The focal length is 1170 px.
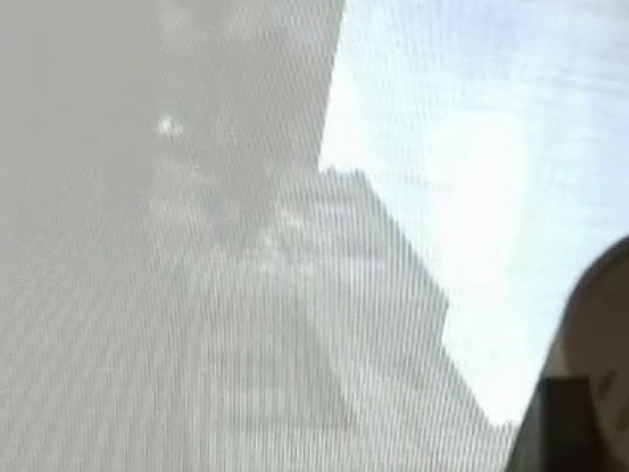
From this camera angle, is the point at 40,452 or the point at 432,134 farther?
the point at 432,134

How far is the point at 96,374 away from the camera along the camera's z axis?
1.068 meters

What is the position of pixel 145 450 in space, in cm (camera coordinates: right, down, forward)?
(-14.6, 19.0, 106.2)

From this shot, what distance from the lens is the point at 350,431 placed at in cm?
111.1

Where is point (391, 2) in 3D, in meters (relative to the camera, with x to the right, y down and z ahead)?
(0.081, -0.238, 1.217)

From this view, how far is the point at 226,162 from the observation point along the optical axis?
1144 mm

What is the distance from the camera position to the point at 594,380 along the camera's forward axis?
16.6 centimetres

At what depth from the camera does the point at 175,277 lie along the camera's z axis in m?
1.106

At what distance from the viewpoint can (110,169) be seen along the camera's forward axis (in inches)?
43.95

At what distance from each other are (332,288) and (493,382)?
0.610 ft

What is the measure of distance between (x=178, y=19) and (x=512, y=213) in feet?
1.224

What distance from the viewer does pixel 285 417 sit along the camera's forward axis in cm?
109.9

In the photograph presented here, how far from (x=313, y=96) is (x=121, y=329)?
29.5 centimetres

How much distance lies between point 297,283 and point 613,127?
0.392 m

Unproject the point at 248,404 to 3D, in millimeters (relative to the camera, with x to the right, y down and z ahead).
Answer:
(-58, 156, 1094)

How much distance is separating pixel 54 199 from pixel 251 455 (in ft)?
0.937

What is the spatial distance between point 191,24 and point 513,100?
1.082ft

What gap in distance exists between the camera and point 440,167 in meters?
1.189

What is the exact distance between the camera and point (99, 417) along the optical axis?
1060 millimetres
